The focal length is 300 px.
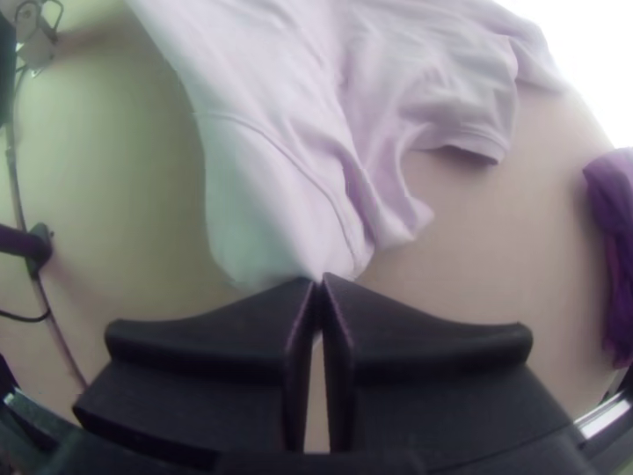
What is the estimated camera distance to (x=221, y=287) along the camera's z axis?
239mm

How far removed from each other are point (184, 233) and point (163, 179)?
0.06 m

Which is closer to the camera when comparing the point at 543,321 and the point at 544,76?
the point at 543,321

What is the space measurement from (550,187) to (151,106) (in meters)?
0.46

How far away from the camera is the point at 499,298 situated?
0.815 feet

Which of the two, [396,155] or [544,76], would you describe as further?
[544,76]

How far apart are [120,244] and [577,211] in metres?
0.51

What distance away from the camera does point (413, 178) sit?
263mm

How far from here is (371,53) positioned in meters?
0.26

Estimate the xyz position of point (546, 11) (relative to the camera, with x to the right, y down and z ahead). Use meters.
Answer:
(0.490, -0.453, 0.353)

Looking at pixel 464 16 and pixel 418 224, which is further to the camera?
pixel 464 16

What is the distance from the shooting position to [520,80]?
29.5cm

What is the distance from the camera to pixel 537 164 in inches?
10.82

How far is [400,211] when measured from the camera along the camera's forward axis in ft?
0.78

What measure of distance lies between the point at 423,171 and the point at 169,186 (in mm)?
236

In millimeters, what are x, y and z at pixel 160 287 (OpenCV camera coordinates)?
(-135, 46, 236)

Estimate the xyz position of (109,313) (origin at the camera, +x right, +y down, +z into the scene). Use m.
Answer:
(-0.192, 0.077, 0.228)

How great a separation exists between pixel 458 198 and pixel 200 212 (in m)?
0.24

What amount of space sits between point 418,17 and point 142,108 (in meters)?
0.35

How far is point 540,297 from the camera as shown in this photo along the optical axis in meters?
0.25

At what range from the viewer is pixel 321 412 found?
0.737 feet
